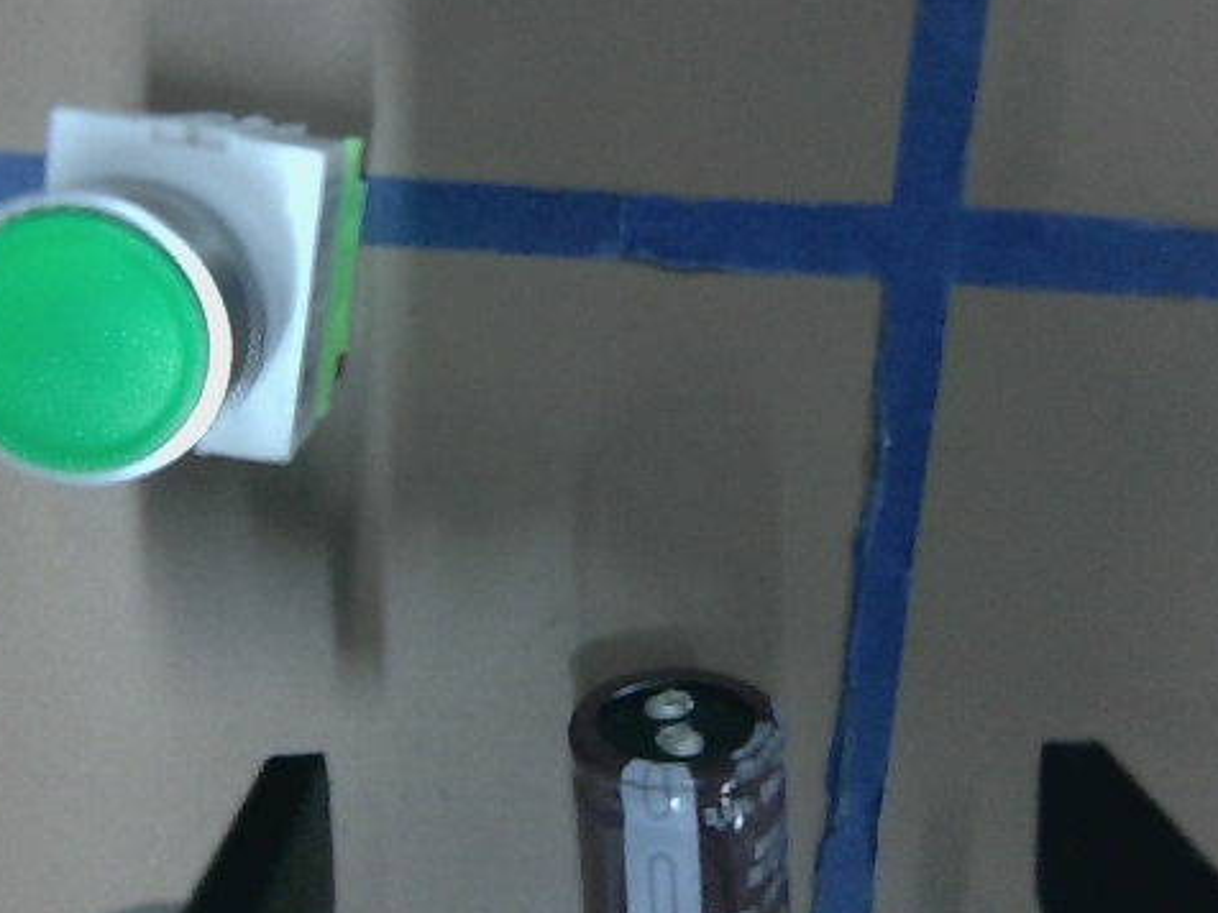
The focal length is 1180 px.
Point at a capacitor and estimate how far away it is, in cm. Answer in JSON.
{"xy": [681, 776], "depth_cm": 15.3}
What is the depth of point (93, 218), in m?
0.103
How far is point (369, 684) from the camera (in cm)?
18.0
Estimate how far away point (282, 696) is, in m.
0.180
